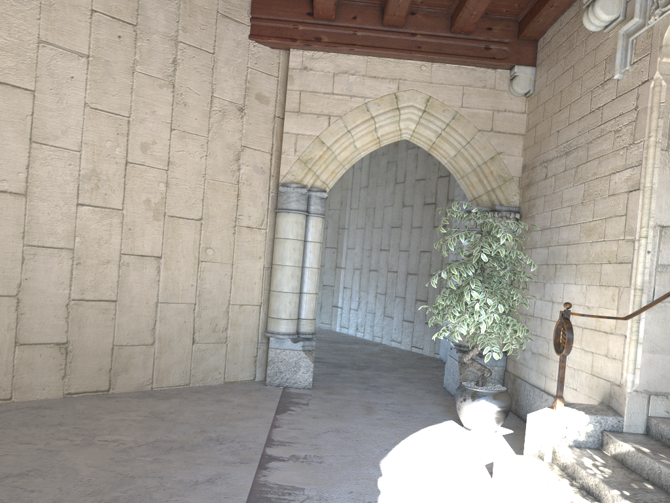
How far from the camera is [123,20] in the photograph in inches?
164

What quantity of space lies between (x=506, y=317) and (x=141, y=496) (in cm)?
242

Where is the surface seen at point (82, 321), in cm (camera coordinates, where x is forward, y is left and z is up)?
(412, 180, -30)

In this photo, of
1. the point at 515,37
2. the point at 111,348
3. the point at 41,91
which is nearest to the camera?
the point at 41,91

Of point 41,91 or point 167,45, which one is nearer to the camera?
point 41,91

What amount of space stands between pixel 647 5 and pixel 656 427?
7.58 feet

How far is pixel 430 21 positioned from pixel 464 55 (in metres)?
0.41

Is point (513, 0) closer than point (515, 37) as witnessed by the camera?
Yes

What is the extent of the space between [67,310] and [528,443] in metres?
3.16

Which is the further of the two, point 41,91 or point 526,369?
point 526,369

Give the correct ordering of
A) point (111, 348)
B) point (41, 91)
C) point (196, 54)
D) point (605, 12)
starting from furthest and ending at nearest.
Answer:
1. point (196, 54)
2. point (111, 348)
3. point (41, 91)
4. point (605, 12)

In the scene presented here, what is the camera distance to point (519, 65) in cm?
498

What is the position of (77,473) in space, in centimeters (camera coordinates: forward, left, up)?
(272, 121, -91)

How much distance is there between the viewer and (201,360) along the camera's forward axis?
4.80 m

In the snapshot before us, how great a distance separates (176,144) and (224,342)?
1.67 m

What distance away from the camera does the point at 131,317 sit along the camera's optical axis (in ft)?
14.3

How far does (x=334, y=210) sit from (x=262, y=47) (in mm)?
5322

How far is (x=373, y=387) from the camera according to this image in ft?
17.6

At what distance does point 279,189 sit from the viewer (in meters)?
5.01

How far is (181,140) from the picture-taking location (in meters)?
4.55

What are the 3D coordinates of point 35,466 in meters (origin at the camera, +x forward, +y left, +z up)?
(2.76, 1.42, -0.89)

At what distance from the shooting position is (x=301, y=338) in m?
5.17

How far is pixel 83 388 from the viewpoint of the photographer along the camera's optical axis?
4159 millimetres
